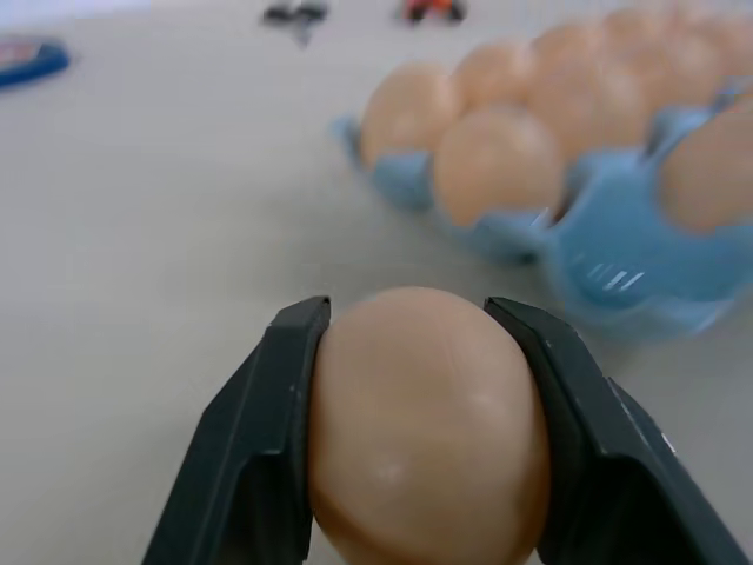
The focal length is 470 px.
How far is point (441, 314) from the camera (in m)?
0.076
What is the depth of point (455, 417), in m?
0.063
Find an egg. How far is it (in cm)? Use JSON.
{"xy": [430, 444], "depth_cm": 6.2}
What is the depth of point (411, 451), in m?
0.062
